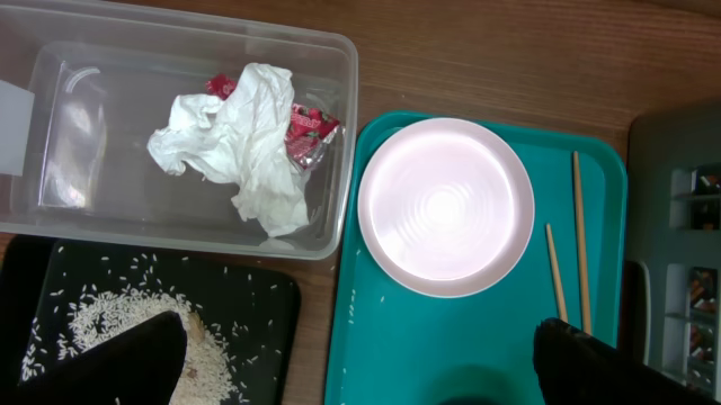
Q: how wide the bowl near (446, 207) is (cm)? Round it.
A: 19
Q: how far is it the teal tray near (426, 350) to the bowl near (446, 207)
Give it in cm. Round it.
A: 15
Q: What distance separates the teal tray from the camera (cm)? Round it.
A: 39
